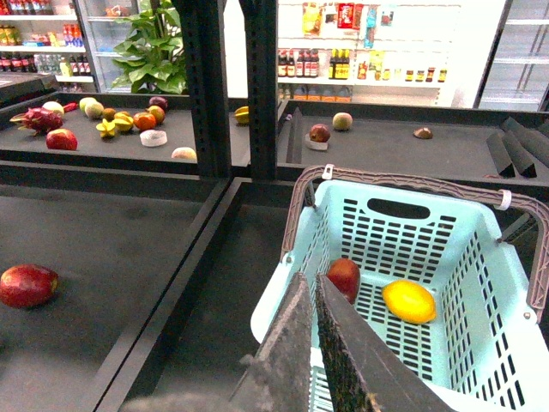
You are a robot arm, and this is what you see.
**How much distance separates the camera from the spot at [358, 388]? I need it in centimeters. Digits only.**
6.1

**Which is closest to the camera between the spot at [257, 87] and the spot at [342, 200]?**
spot at [342, 200]

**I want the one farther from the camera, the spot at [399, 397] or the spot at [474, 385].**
spot at [474, 385]

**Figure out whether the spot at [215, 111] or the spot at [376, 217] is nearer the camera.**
spot at [376, 217]

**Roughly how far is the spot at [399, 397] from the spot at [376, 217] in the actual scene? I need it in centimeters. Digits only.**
59.2

